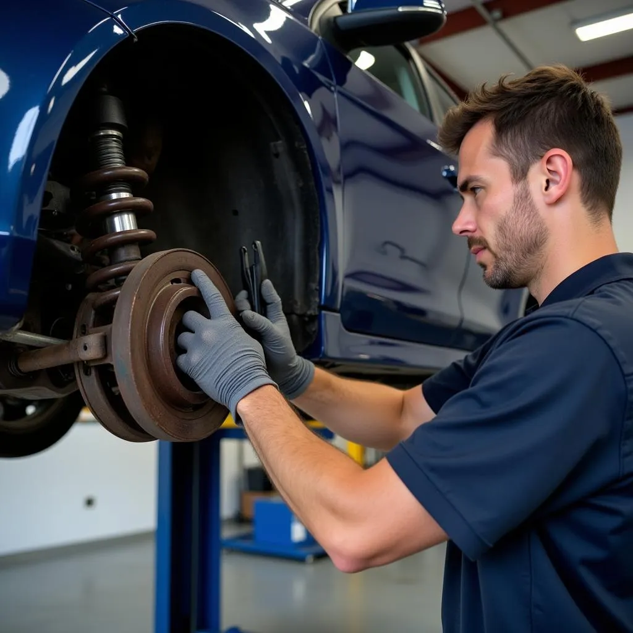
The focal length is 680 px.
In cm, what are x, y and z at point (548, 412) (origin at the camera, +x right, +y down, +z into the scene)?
(26, 11, 76)

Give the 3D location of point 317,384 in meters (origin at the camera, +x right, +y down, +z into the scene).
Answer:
(0.00, 0.13, 1.31)

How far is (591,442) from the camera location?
77cm

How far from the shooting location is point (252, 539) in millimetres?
4547

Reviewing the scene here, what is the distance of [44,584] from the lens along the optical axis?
11.3 ft

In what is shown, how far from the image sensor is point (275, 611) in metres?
3.08

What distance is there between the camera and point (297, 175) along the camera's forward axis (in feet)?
4.05

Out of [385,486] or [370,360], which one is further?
[370,360]

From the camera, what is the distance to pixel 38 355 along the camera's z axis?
91cm

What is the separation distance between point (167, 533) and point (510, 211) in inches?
63.7

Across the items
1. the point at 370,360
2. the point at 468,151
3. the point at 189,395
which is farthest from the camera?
the point at 370,360

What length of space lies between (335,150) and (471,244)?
1.08 ft

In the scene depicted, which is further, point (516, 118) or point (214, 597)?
point (214, 597)

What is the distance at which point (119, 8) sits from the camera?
2.82ft

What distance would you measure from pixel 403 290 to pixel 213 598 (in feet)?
4.33

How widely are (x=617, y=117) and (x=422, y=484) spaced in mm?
6356

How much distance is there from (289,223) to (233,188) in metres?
0.13

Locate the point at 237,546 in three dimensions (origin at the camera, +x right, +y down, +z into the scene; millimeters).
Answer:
(-502, 1463, 4316)

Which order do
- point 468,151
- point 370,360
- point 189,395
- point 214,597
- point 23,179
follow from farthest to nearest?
1. point 214,597
2. point 370,360
3. point 468,151
4. point 189,395
5. point 23,179

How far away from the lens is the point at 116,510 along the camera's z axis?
182 inches

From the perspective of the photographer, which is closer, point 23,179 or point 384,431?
point 23,179

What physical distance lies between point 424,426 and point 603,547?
0.26m

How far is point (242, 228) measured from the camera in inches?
50.5
